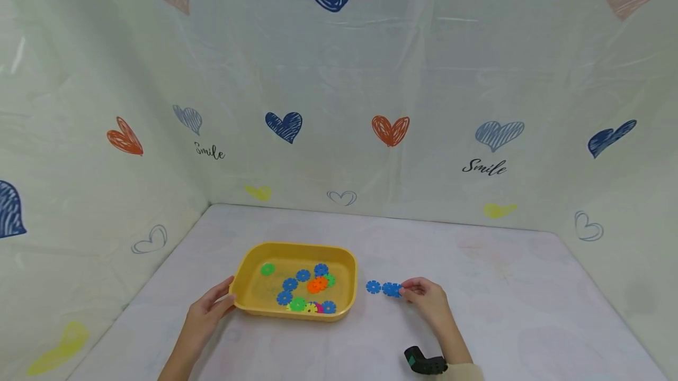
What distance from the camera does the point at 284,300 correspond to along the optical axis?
51.2 cm

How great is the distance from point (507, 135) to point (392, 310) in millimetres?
443

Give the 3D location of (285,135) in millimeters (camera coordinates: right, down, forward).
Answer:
(-117, -129, 515)

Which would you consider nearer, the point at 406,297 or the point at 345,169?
the point at 406,297

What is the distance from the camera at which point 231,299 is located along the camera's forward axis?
44.6 centimetres

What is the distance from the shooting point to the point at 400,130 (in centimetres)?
47.6

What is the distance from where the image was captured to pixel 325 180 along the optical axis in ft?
2.022

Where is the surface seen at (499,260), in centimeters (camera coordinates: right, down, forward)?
(38.7, 19.0, 60.4)

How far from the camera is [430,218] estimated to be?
0.694 metres

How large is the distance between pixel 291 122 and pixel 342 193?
25.4cm

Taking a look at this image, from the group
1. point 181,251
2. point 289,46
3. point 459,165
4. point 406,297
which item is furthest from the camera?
point 181,251

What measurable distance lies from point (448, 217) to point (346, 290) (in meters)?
0.356

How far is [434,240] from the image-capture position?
25.87 inches

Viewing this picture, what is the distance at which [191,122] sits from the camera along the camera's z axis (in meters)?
0.515

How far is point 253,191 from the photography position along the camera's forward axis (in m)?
0.668

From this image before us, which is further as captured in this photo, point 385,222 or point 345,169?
point 385,222

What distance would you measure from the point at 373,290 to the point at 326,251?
13.9 centimetres

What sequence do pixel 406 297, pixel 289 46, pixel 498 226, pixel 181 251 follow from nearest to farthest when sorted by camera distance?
pixel 289 46, pixel 406 297, pixel 181 251, pixel 498 226

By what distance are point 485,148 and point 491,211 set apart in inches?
9.41

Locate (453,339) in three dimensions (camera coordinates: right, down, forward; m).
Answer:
(0.172, 0.255, 0.378)

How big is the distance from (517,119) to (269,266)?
0.609 m

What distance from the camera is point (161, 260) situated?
22.72 inches

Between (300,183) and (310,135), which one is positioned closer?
(310,135)
